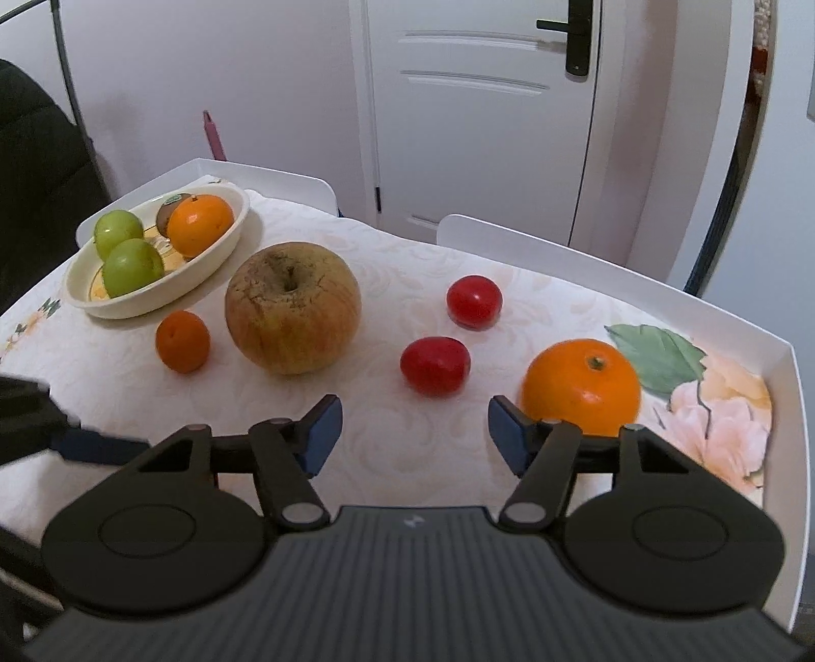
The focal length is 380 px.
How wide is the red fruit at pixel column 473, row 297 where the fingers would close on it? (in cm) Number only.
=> 3.3
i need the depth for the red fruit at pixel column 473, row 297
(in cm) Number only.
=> 21.8
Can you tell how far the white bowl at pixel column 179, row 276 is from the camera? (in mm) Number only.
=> 231
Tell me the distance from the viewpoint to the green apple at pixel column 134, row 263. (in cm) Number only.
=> 21.7
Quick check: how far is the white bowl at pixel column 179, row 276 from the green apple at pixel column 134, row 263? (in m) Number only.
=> 0.039
